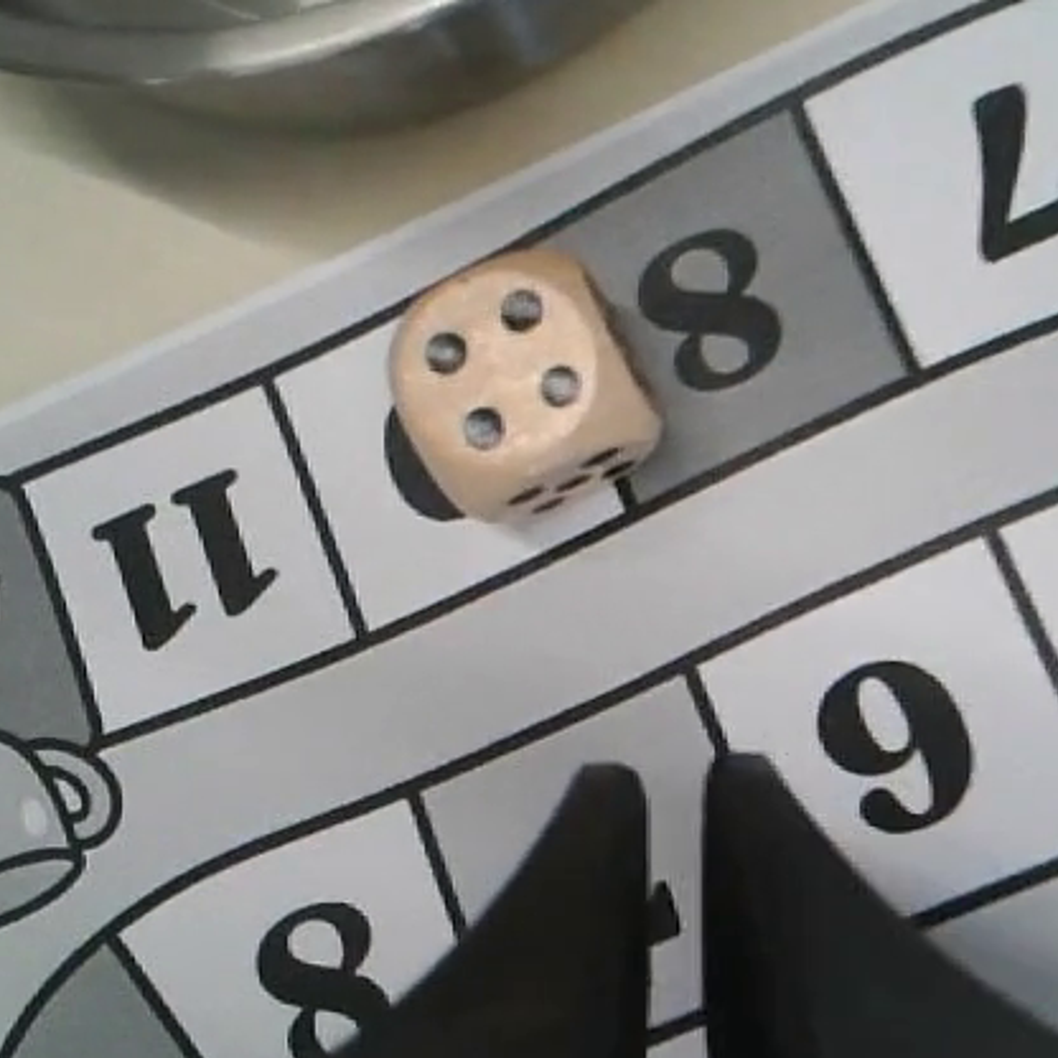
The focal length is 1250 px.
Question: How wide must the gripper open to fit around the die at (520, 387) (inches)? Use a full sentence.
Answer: To grasp the die at (520, 387), the gripper must open about 1.2in.

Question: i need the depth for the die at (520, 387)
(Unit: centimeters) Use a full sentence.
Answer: The die at (520, 387) sits 16.2cm from the camera.

